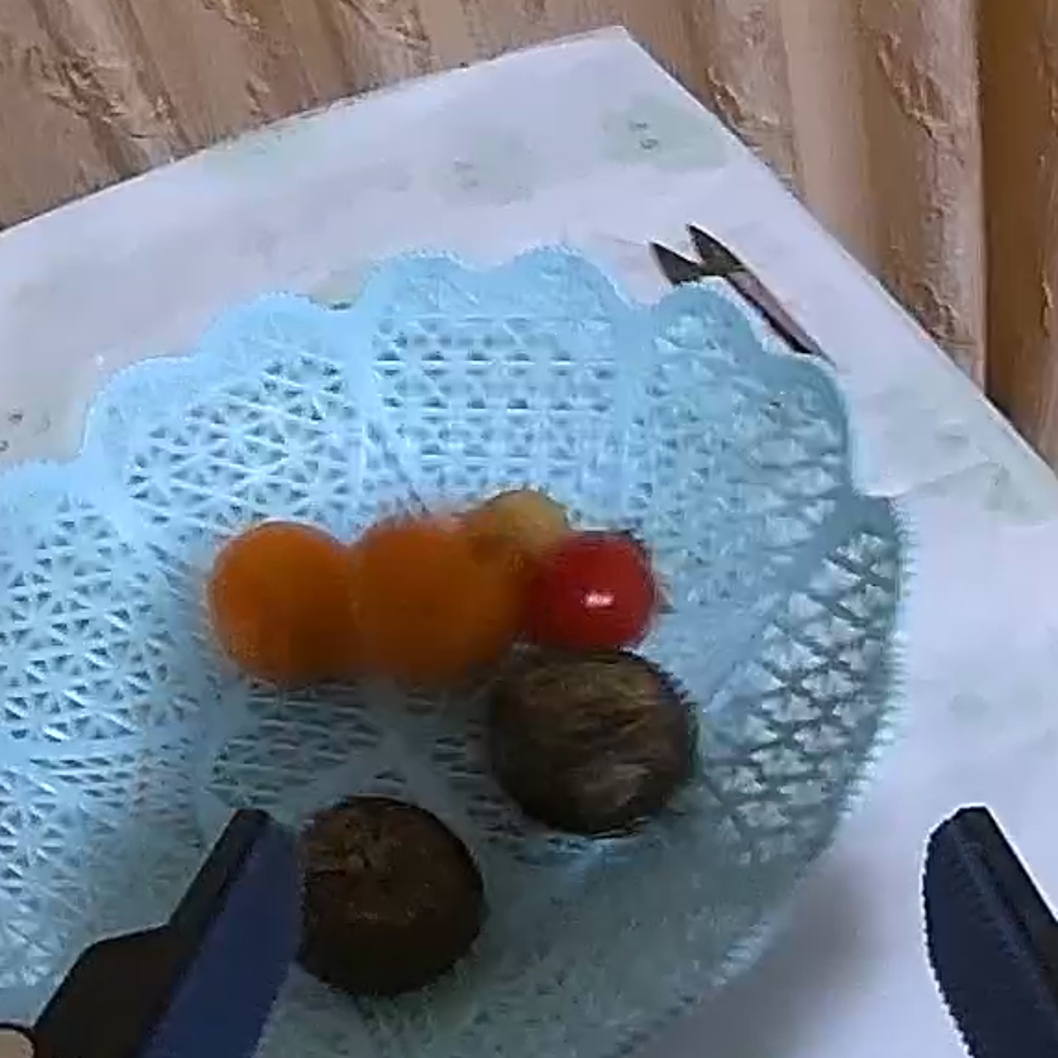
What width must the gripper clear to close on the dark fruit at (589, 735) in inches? 1.5 inches
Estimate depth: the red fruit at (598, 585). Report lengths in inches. 9.2 inches
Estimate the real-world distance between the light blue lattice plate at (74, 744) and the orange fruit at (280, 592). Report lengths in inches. 2.4 inches
